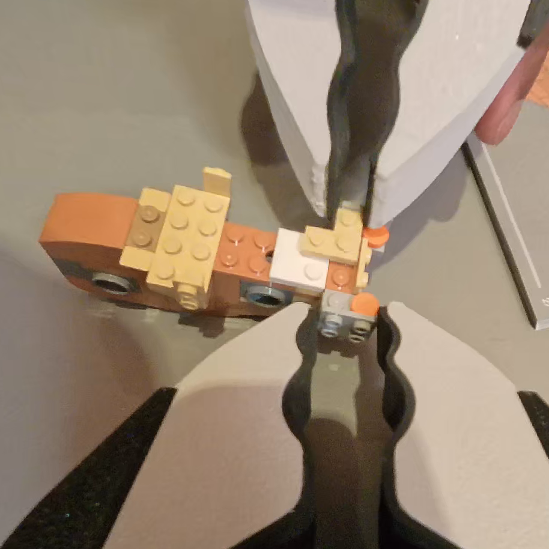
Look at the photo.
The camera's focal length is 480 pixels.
hey which is further back, the surface at (200, 255) or the surface at (391, 292)
(1) the surface at (200, 255)
(2) the surface at (391, 292)
Answer:
(2) the surface at (391, 292)
Checking: how far is the surface at (199, 381) from my camera right now?
(1) 355mm
(2) 186mm
(3) 97mm
Answer:
(3) 97mm
Camera distance of the surface at (536, 382)?
(1) 75mm
(2) 145mm
(3) 20mm
(4) 39mm
Answer:
(2) 145mm
Are the camera and the surface at (78, 201) separated by more than 400mm?
(1) Yes
(2) No
Answer:
(2) No
Estimate the distance from the camera to the surface at (49, 384).
(1) 432mm
(2) 176mm
(3) 677mm
(4) 276mm
Answer:
(2) 176mm
What's the depth to the surface at (372, 304)?
(1) 193mm
(2) 133mm
Answer:
(2) 133mm
distance from the surface at (372, 304) to the surface at (536, 382)?
(1) 66mm
(2) 93mm
(3) 46mm
Answer:
(1) 66mm
